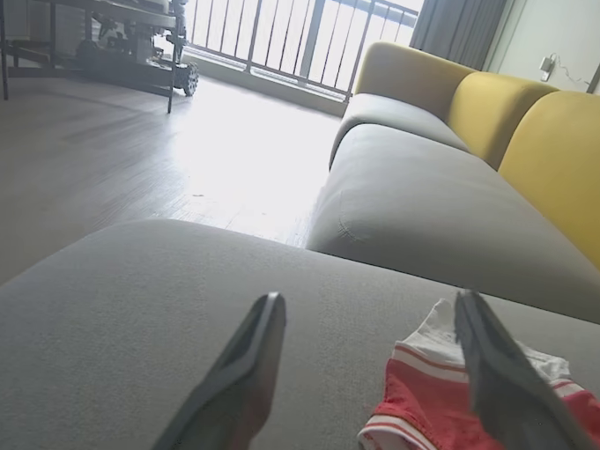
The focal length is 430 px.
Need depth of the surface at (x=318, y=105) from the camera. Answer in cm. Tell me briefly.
Along the camera's viewing axis, the surface at (x=318, y=105) is 379.1 cm out.
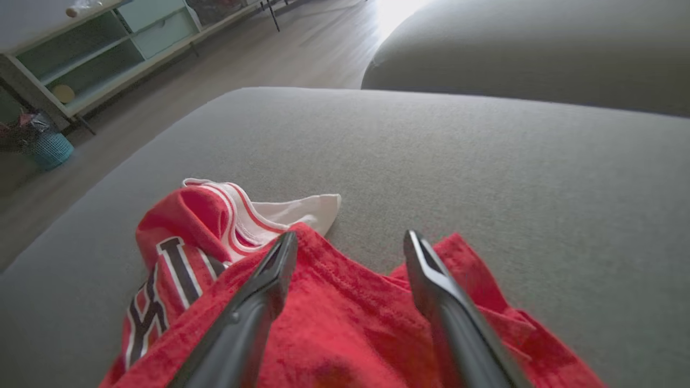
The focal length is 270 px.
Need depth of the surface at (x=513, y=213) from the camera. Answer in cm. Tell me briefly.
Along the camera's viewing axis, the surface at (x=513, y=213) is 17.1 cm out.
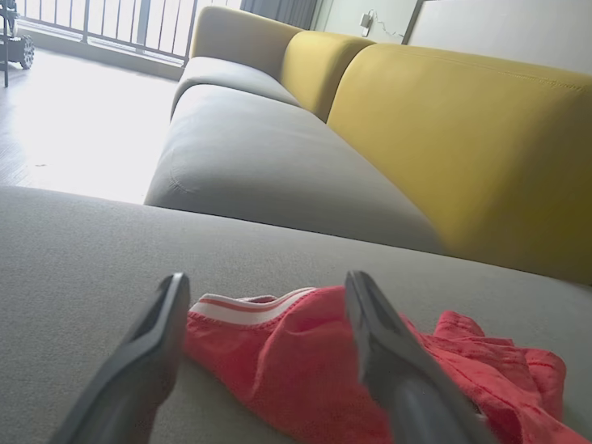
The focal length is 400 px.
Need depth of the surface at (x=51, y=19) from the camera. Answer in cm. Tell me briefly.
Along the camera's viewing axis, the surface at (x=51, y=19) is 332.6 cm out.
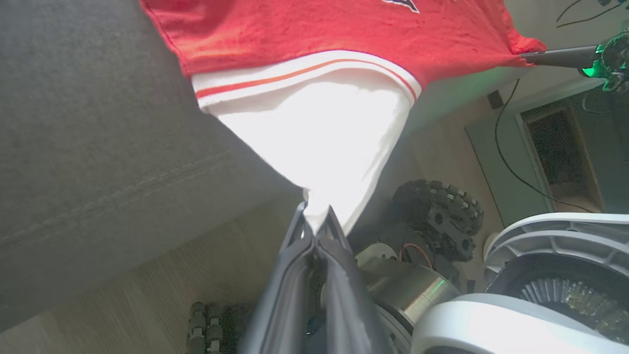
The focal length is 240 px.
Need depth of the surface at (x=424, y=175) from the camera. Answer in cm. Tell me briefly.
Along the camera's viewing axis, the surface at (x=424, y=175) is 74.0 cm out.
